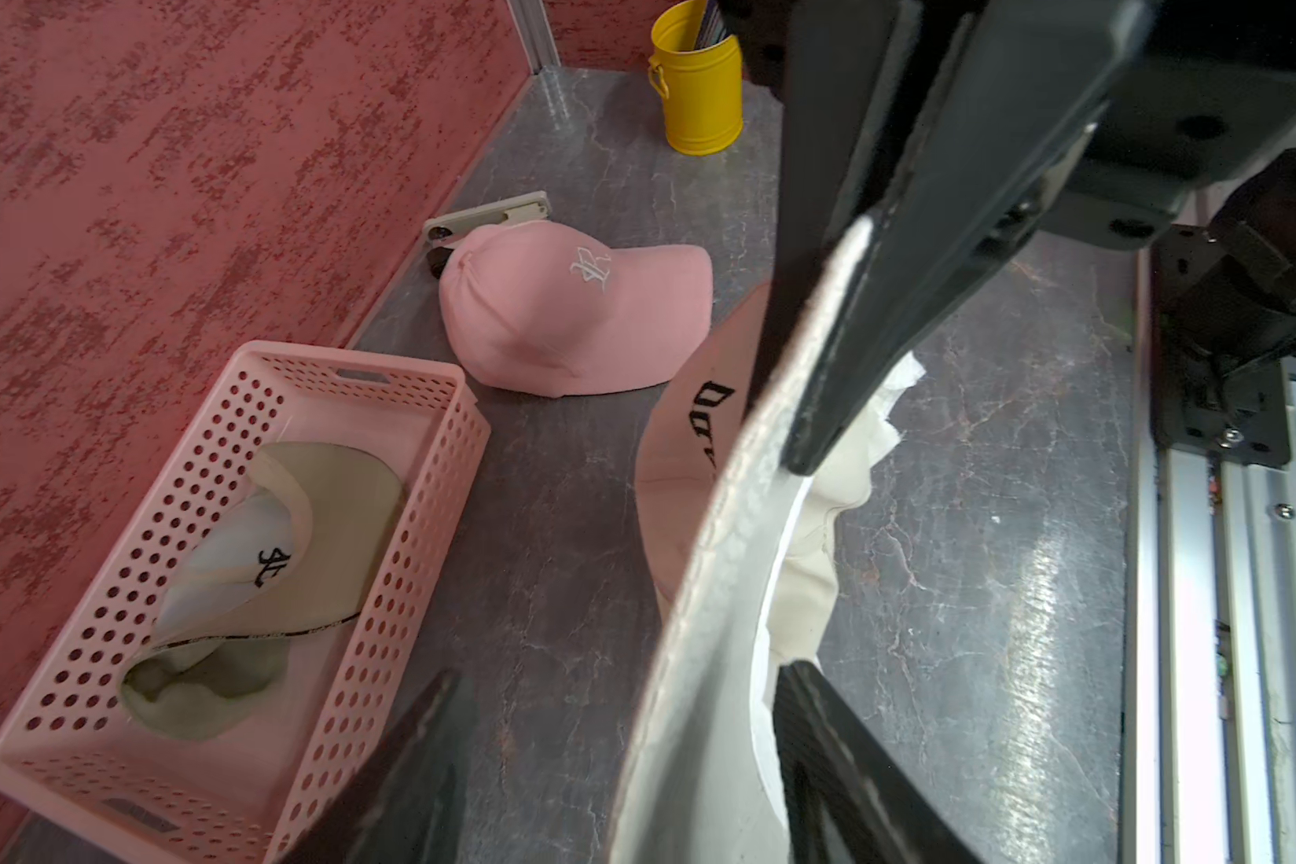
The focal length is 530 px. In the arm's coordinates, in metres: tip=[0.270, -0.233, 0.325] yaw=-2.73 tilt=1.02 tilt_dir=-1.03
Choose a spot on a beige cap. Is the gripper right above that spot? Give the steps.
Beige cap: pixel (341, 542)
Spot straight below the gripper: (723, 718)
Error right in the picture: about -0.304 m
Error up in the picture: about 0.123 m
Picture right, in the arm's axes = (cos(yaw), sin(yaw)) = (cos(-2.73), sin(-2.73)) = (-0.916, -0.400)
Picture up, in the arm's axes = (-sin(yaw), cos(yaw)) = (0.400, -0.916)
Move = error right * picture right + error up * picture up = -0.304 * (-0.916, -0.400) + 0.123 * (0.400, -0.916) = (0.328, 0.009) m
Goal = tip + move = (0.270, -0.233) + (0.328, 0.009) = (0.598, -0.224) m
Length of the move = sqrt(0.328^2 + 0.009^2) = 0.328 m
Lined up (within 0.02 m)? 0.328 >= 0.02, so no
